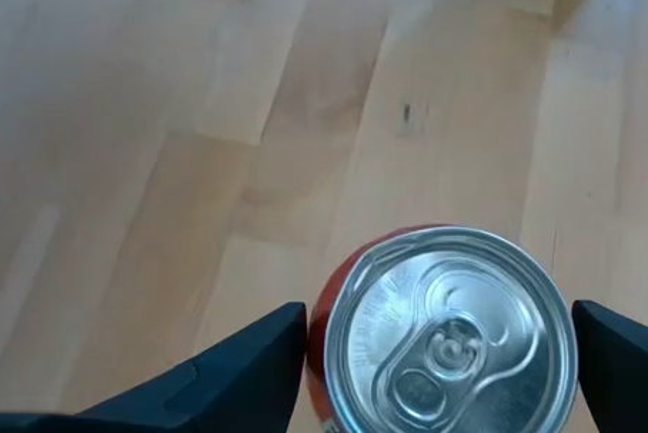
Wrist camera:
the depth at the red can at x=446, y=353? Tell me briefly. The range from the camera to the red can at x=446, y=353 is 3.8 inches.
